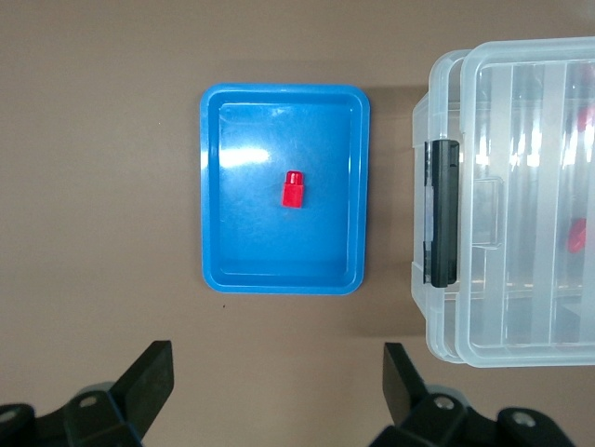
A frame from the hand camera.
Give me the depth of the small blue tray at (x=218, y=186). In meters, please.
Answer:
About 0.597 meters.
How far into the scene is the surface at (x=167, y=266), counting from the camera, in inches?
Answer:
About 24.2 inches.
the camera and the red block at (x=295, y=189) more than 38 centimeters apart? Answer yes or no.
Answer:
Yes.
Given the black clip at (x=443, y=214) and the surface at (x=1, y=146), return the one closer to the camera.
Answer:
The black clip at (x=443, y=214).
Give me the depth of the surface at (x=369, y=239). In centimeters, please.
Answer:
About 60.9 centimeters.
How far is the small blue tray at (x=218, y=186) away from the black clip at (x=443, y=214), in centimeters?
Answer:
About 35.3 centimeters.
